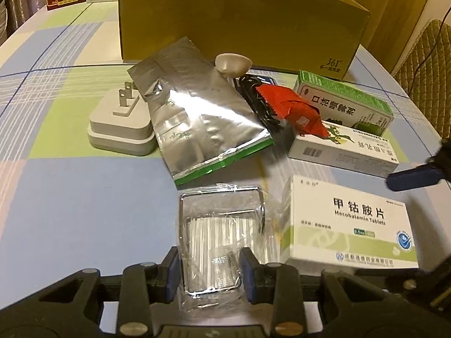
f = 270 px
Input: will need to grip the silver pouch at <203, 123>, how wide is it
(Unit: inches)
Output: Approx. 3.0 inches.
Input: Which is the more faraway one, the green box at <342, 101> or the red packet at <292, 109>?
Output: The green box.
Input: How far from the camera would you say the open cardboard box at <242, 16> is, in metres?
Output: Approx. 0.274 metres.
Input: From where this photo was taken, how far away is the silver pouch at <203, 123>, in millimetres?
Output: Approx. 202 millimetres.
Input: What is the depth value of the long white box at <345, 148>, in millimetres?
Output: Approx. 229 millimetres.
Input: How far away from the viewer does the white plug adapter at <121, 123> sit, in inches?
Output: Approx. 8.1 inches.
